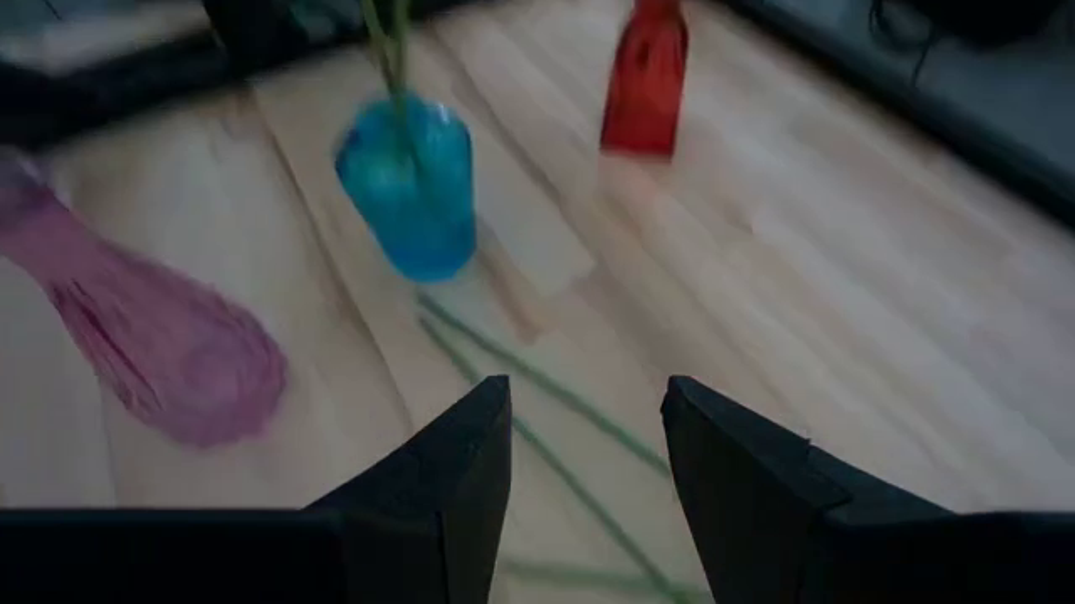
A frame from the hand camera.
### Can I get the width of the teal vase?
63 mm

### If I'm looking through this camera, how far away is the teal vase?
262 mm

